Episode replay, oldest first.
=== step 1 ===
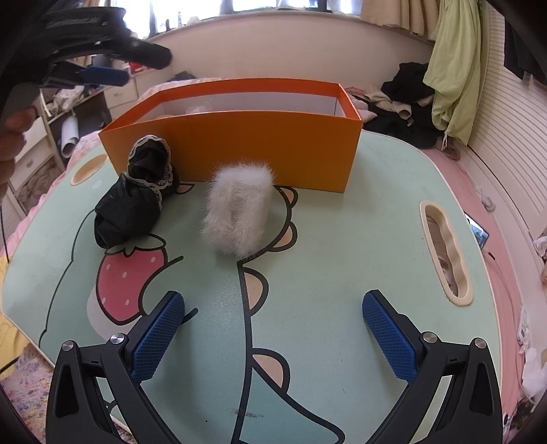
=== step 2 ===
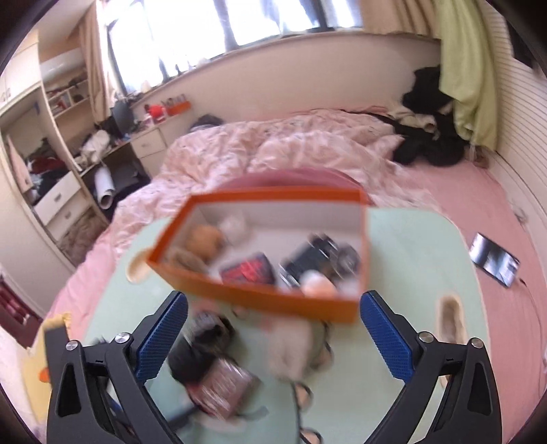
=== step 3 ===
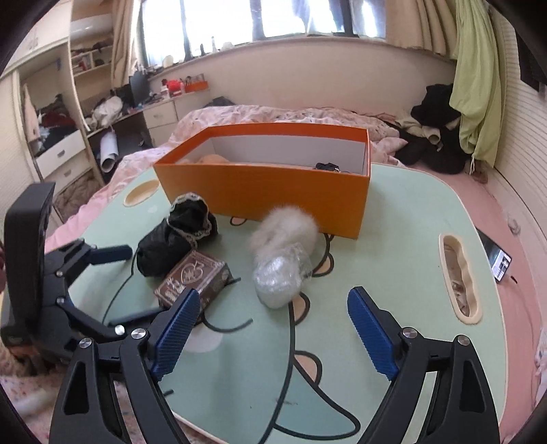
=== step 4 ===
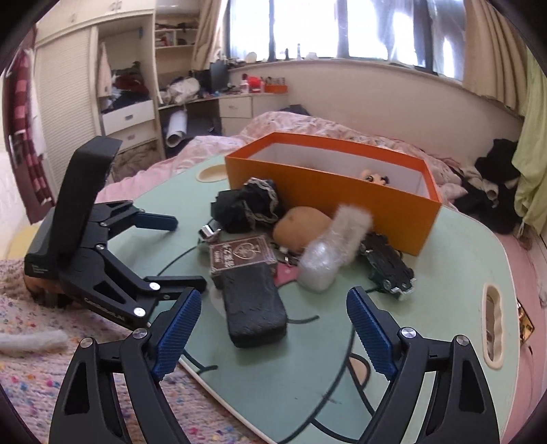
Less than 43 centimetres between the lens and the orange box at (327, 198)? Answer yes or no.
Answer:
yes
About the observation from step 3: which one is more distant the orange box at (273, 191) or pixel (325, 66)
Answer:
Pixel (325, 66) is more distant.
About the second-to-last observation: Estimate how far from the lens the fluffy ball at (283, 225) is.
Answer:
Approximately 15.7 centimetres.
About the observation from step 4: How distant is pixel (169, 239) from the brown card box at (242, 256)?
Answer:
My estimate is 11.1 centimetres.
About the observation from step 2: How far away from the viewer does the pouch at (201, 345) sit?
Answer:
Estimated at 17.3 centimetres.
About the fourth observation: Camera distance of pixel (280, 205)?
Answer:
Roughly 21.3 centimetres from the viewpoint.
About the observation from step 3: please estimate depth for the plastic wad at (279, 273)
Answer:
That's 13.4 centimetres.
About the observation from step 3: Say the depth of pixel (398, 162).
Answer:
Close to 61.8 centimetres.
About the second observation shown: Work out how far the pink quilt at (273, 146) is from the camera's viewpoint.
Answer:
Roughly 64.4 centimetres.
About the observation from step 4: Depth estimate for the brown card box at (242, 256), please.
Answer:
Roughly 17.4 centimetres.
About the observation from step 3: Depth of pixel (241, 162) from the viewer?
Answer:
Maybe 32.3 centimetres.
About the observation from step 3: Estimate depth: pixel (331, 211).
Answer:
About 18.0 centimetres from the camera.
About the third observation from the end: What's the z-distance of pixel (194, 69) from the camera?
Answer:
113.7 centimetres.
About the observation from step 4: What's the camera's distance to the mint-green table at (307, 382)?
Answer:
The depth is 11.0 centimetres.
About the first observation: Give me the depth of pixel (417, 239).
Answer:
Around 14.1 centimetres.
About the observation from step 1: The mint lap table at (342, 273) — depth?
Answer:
Depth: 12.6 centimetres.
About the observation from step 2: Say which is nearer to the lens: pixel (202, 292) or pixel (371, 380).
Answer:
Pixel (371, 380) sits closer.
